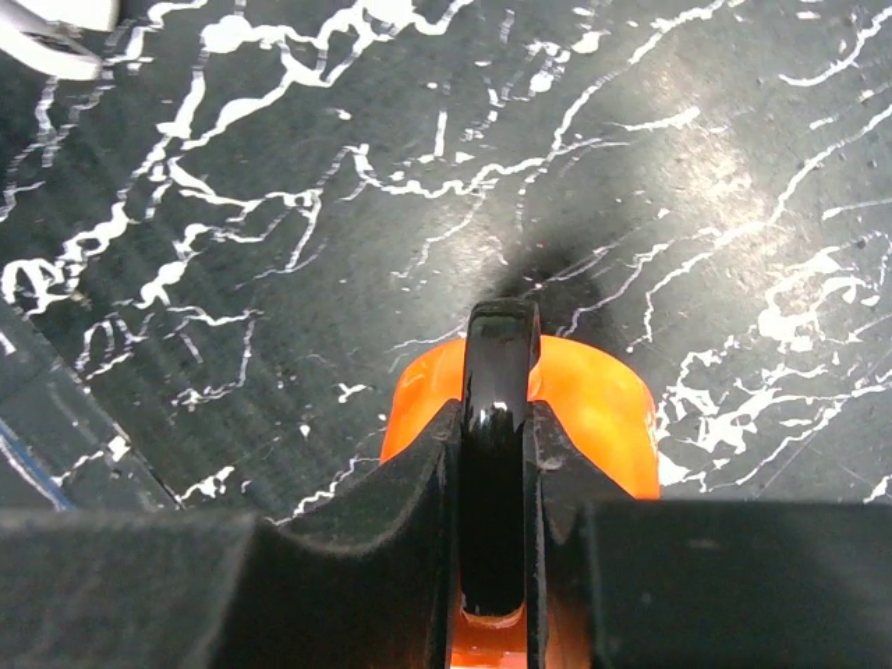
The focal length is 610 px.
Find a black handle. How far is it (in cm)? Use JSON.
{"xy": [502, 349], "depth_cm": 12.8}
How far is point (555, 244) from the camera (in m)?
0.25
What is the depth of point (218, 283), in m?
0.28
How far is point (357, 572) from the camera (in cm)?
4.8
